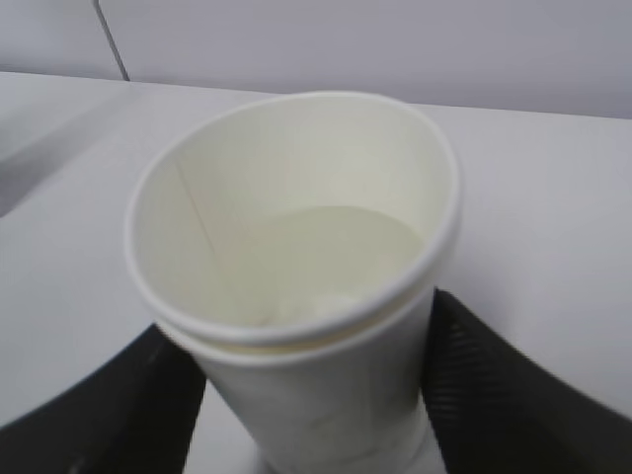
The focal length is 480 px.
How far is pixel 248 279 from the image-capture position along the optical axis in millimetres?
148

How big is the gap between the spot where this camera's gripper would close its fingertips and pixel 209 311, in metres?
0.027

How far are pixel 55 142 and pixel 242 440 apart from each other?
0.292 m

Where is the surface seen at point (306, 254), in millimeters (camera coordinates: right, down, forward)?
(-4, 11, 154)

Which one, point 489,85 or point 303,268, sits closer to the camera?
point 303,268

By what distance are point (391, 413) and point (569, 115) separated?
0.217 m

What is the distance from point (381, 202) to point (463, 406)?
5.9 cm

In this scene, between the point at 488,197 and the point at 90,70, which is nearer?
the point at 488,197

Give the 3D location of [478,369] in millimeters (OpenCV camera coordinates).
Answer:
(28, 27, 86)

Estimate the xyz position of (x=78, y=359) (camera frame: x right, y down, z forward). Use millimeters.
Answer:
(-94, 55, 192)

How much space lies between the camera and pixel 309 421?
0.326 ft

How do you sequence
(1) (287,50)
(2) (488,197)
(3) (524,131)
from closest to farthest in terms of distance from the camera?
(2) (488,197) → (3) (524,131) → (1) (287,50)

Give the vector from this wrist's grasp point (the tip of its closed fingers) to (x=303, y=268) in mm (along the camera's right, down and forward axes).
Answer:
(-4, -10, 35)

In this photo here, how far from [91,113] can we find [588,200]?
0.355 meters

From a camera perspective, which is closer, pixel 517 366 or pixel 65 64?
pixel 517 366

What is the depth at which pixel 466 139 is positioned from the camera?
263mm

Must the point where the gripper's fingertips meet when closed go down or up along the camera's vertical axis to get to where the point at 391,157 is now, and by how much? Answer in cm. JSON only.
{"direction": "up", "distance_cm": 4.1}

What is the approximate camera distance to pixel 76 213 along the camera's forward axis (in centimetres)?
27.7

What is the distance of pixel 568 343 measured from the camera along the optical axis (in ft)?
0.525

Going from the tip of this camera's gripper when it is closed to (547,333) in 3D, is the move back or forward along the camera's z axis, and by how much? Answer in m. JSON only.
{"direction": "forward", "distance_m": 0.043}

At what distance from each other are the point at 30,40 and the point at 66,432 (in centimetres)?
53.2

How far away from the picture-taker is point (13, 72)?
0.517 metres

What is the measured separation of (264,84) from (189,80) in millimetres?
78

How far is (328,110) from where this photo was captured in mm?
128

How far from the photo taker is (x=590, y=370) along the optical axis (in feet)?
0.497

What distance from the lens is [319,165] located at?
13.7cm

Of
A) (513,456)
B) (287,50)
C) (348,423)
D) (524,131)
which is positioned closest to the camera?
(513,456)
